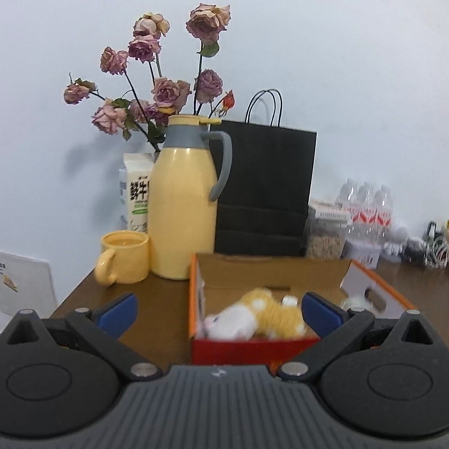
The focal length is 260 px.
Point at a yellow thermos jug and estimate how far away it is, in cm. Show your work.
Location: (186, 189)
Edge pixels: (168, 278), (201, 116)
Apparent span = sqrt((201 - 168)^2 + (278 - 116)^2) = 165 px
Actual span: about 31.4 cm
Distance = focal length * actual span / apparent span = 260 * 31.4 / 165 = 49.5 cm
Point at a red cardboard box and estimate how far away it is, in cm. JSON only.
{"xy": [220, 279], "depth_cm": 47.4}
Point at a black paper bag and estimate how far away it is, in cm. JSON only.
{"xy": [263, 203], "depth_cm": 60.9}
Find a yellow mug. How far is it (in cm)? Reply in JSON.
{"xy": [122, 262], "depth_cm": 44.5}
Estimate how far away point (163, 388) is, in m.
0.052
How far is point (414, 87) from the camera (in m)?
0.588
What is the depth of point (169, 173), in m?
0.449
